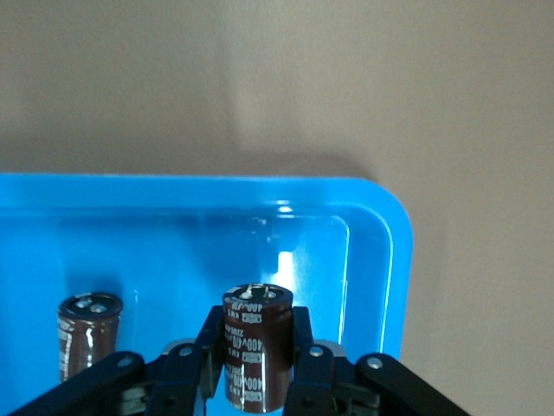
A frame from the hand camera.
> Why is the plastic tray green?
The plastic tray is actually blue, not green.
> Is the electrolytic capacitor at x=256, y=347 set back farther from the camera than pixel x=492, y=29?
No
> Would you say pixel x=333, y=289 lies more than 4 inches from where the camera is?
Yes
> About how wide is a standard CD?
A standard CD is about 12 centimetres across.
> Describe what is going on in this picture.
A black gripper reaches over a shiny blue plastic tray, with a dark brown cylindrical capacitor between its jaws. Another similar capacitor stands to the left, and the tray sits on a plain greyish-beige surface.
> Which of pixel x=494, y=403 and pixel x=59, y=64 is at the greater distance from the camera? Reply in plain English.
Pixel x=494, y=403, by depth.
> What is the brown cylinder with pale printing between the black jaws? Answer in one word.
Capacitor
